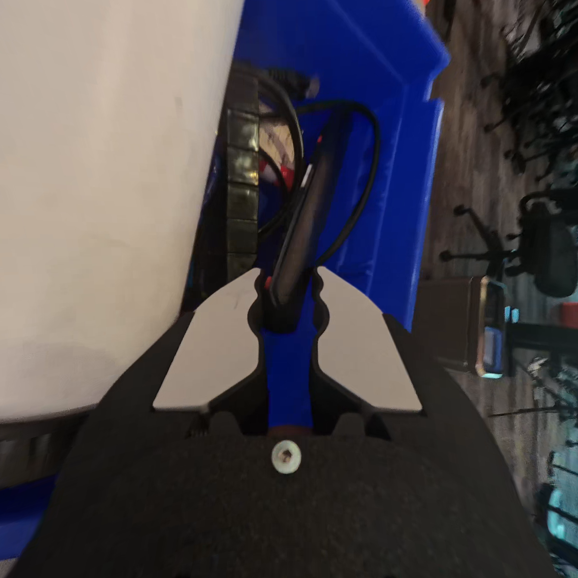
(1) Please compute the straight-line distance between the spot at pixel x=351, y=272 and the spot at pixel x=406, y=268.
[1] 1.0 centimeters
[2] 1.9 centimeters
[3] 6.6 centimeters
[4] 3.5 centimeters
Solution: [4] 3.5 centimeters
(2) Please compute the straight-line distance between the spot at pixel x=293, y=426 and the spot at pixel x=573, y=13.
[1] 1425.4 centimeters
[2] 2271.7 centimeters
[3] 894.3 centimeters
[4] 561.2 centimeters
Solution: [4] 561.2 centimeters
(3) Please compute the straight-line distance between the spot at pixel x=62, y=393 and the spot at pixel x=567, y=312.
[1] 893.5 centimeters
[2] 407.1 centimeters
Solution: [2] 407.1 centimeters
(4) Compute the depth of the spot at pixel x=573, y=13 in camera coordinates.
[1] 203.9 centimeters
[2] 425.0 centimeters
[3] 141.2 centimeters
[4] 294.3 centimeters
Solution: [4] 294.3 centimeters
